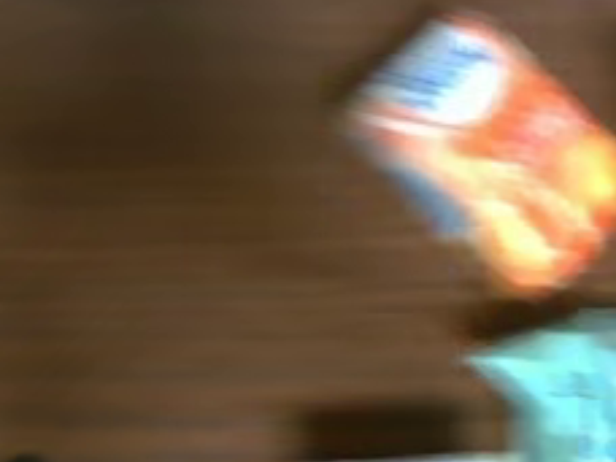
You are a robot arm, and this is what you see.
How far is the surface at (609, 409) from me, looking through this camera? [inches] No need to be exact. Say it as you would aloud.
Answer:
nine inches
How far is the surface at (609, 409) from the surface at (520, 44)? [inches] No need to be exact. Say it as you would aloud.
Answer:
five inches
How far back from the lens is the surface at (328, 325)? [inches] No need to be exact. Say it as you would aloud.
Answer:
ten inches
